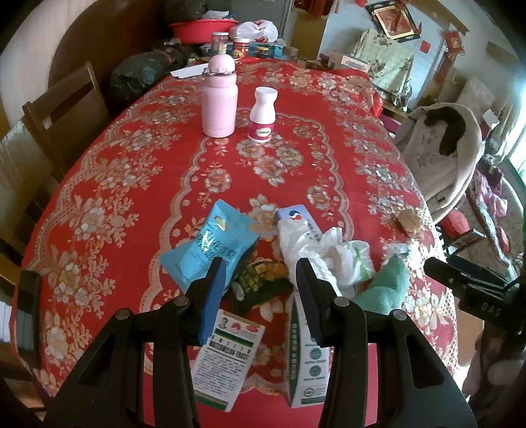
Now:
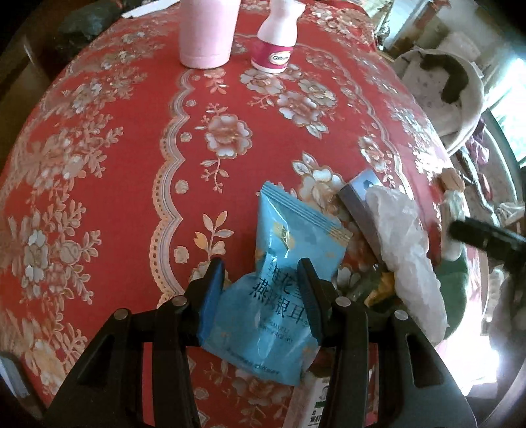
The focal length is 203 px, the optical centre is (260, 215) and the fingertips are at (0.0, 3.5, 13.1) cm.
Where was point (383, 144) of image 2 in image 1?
[333, 191]
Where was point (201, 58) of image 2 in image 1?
[213, 130]
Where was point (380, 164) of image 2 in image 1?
[323, 205]
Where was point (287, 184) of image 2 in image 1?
[242, 209]
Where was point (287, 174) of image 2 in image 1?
[244, 204]
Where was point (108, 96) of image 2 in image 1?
[156, 145]
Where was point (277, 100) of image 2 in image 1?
[255, 162]
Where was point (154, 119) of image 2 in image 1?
[180, 165]
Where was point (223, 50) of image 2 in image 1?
[227, 126]
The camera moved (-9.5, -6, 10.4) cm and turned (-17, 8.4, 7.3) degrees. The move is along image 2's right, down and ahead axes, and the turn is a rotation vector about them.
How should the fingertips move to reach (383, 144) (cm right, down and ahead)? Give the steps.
Match in image 1: (333, 191)
Lens distortion: too large to triangulate
Depth by eye ≈ 21.9 cm
Right of the camera ≈ 16.1 cm
Down from the camera ≈ -9.3 cm
Offset = (right, down, depth) − fingertips = (16.1, -9.3, 21.9) − (0.0, 3.5, 13.1) = (16.1, -12.8, 8.8) cm
Between the fingers? no
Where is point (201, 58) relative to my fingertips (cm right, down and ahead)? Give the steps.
Match in image 1: (213, 130)
Lens distortion: too large to triangulate
Depth by eye ≈ 18.2 cm
Right of the camera ≈ -7.1 cm
Down from the camera ≈ -18.9 cm
Offset = (right, down, depth) − fingertips = (-7.1, -18.9, 18.2) − (0.0, 3.5, 13.1) = (-7.1, -22.4, 5.1) cm
Between the fingers? no
